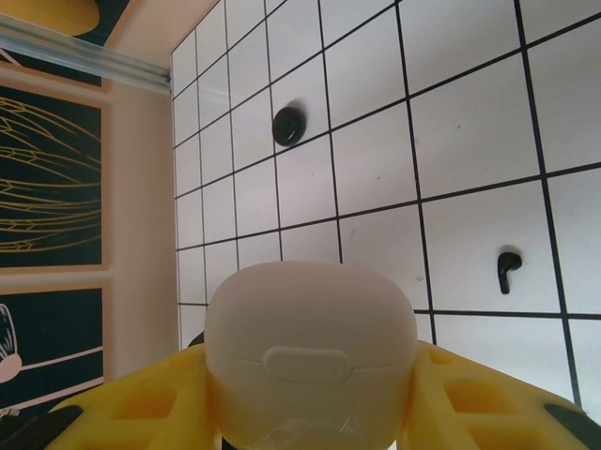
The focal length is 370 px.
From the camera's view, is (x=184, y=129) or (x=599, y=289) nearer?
(x=599, y=289)

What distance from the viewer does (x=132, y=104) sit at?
0.768 meters

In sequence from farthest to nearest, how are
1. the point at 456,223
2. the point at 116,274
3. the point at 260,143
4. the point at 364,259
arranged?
1. the point at 116,274
2. the point at 260,143
3. the point at 364,259
4. the point at 456,223

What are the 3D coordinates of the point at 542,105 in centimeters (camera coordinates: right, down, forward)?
(17.7, -9.1, 26.9)

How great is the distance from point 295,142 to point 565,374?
1.144 feet

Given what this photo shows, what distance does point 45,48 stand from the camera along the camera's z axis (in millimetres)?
659

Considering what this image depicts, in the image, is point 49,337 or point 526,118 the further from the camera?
point 49,337

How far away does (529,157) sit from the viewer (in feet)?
0.900

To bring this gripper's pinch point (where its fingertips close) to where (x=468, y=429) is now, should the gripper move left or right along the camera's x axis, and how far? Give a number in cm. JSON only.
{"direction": "right", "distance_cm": 2.4}

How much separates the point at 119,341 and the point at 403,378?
729 millimetres

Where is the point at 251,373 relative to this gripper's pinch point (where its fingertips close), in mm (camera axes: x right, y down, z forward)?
(-12, -6, -22)

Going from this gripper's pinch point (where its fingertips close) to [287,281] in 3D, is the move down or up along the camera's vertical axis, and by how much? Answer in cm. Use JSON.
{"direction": "up", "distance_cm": 2.4}

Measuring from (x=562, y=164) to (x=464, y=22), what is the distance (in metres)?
0.148

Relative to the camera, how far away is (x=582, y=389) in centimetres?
24.7

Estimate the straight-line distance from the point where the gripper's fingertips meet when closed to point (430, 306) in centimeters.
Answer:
26.4

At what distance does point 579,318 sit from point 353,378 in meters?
0.256

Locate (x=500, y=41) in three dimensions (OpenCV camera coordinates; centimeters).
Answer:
(15.9, -14.8, 29.1)

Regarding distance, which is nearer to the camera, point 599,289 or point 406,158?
point 599,289

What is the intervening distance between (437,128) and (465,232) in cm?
9.6

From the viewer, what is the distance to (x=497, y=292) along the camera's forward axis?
0.289 m

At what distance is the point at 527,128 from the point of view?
0.905 feet

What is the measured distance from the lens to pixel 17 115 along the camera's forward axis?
0.631m

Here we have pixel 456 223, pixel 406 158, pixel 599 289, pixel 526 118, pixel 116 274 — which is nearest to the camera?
pixel 599 289

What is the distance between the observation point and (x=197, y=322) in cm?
63.7

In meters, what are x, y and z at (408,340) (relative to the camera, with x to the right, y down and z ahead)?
(0.021, 0.022, 0.073)

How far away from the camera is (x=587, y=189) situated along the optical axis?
0.248m

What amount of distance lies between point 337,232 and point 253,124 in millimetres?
225
